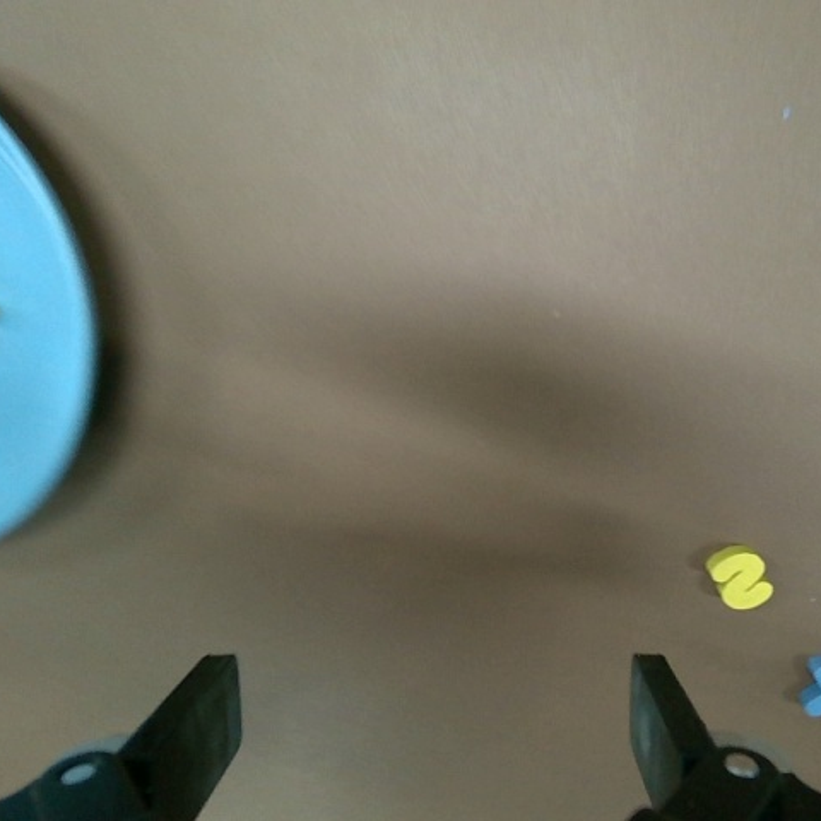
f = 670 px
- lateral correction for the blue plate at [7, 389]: 16.6 cm left
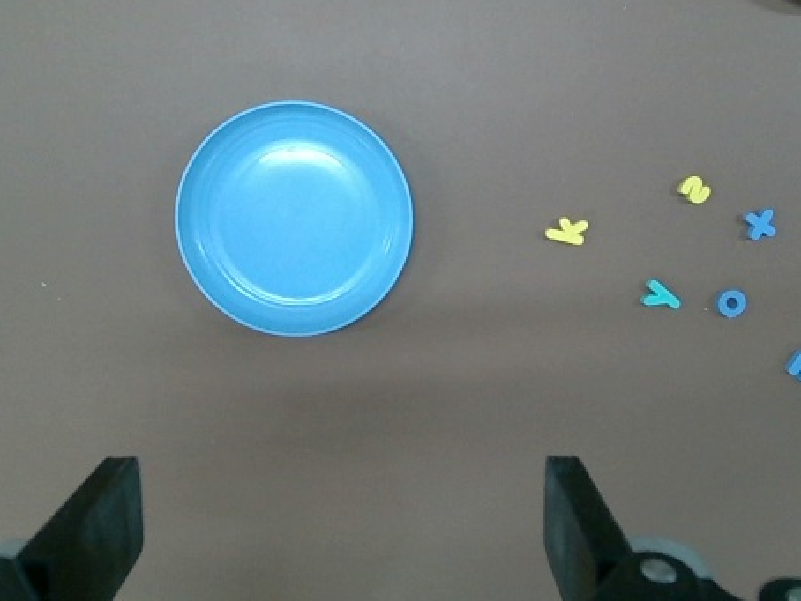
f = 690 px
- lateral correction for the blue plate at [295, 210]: 7.0 cm left
